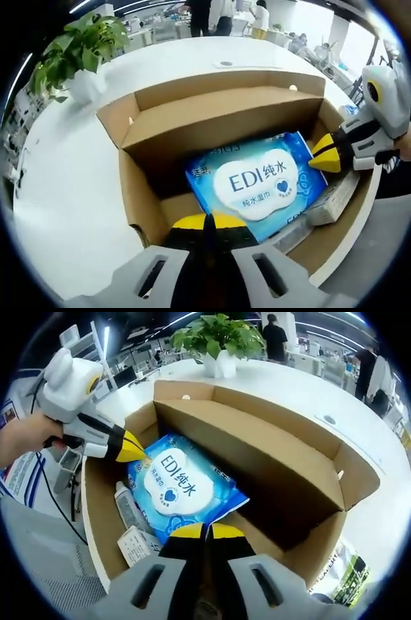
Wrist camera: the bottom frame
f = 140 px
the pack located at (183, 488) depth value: 15 cm
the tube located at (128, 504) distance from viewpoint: 15 cm
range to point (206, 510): 13 cm
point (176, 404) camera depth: 19 cm
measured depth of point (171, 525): 13 cm
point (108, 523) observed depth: 12 cm
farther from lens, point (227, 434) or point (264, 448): Point (227, 434)
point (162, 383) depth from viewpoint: 21 cm
